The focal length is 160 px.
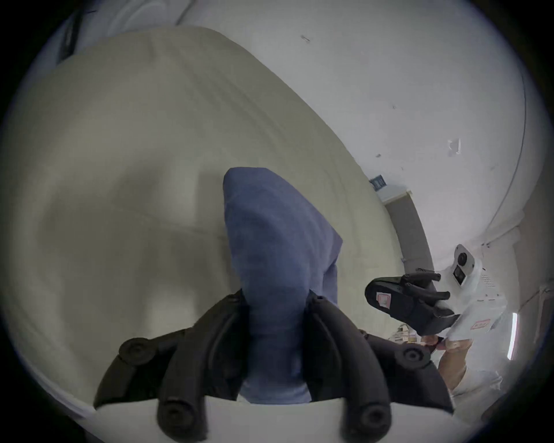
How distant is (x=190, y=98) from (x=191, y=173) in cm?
14.5

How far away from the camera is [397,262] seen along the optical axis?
0.954m

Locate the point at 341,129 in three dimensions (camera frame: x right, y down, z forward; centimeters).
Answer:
(42.7, -61.6, 92.7)

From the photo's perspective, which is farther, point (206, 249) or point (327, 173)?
point (327, 173)

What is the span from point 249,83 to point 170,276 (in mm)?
481

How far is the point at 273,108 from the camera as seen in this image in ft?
1.205

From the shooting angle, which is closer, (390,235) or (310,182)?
(310,182)

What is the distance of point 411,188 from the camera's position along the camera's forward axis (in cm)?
130.1

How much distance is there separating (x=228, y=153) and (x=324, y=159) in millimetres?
375

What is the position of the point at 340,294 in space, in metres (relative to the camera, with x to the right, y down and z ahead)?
(0.117, 0.134, 0.273)

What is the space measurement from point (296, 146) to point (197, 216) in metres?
0.309

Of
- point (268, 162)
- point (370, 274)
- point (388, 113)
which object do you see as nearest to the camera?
point (268, 162)

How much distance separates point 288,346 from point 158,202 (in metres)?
0.143

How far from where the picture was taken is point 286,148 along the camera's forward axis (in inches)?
12.78

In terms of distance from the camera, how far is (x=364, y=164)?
3.800 feet

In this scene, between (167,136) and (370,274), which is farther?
(370,274)

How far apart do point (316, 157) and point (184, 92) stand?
36.9 cm

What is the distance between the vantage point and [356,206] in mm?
561

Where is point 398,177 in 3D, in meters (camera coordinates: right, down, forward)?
(1.127, -0.416, 1.216)

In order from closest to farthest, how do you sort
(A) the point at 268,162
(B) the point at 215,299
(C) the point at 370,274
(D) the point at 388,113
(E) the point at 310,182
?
(B) the point at 215,299
(A) the point at 268,162
(E) the point at 310,182
(C) the point at 370,274
(D) the point at 388,113

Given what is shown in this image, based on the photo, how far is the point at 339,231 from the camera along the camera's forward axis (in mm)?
360

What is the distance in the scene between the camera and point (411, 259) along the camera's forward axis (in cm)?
105.0

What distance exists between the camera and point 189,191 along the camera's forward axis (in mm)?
141
